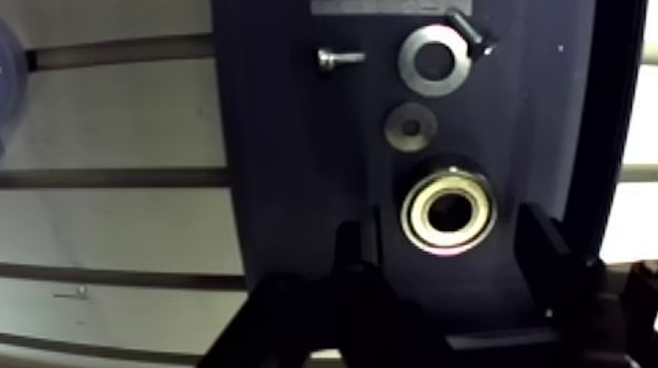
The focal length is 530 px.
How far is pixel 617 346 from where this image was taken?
0.089 metres

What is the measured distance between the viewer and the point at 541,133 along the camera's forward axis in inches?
6.83

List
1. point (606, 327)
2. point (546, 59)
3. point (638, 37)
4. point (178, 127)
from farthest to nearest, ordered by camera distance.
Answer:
point (178, 127) > point (546, 59) > point (638, 37) > point (606, 327)

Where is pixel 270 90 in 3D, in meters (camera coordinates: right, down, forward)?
(-0.019, -0.030, 0.170)

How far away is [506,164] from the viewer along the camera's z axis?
180 millimetres

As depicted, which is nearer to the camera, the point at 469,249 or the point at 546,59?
the point at 546,59

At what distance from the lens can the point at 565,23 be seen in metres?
0.154

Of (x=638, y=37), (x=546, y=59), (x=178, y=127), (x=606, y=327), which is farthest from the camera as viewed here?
(x=178, y=127)

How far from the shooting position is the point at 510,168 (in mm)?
181

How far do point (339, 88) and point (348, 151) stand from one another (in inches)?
0.90

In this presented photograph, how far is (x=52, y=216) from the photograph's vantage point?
20.5cm

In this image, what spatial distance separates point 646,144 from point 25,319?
0.303m

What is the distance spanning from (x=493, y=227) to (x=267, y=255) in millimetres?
87

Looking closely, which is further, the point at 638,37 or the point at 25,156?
the point at 25,156

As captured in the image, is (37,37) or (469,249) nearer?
(37,37)

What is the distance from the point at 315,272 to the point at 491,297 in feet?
0.238

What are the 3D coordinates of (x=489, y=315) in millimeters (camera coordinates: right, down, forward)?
(64, 53, 201)

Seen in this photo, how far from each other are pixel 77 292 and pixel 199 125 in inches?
4.34

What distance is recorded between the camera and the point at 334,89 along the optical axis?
16.9 cm

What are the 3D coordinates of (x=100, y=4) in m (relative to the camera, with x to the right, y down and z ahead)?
(-0.080, -0.061, 0.162)

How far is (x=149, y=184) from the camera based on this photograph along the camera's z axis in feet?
0.656

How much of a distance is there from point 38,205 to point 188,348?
0.096 m

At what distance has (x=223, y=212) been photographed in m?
0.200
